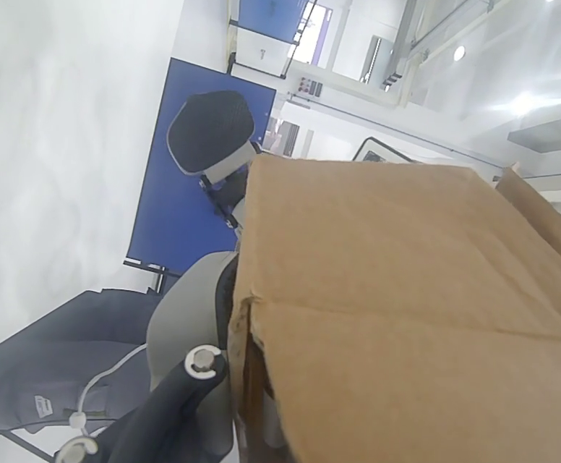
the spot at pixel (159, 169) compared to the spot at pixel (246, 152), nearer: spot at pixel (246, 152)
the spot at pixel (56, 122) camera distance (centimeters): 27.5
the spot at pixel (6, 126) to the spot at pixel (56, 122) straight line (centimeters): 6.5
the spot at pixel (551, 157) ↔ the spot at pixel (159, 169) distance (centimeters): 623.3
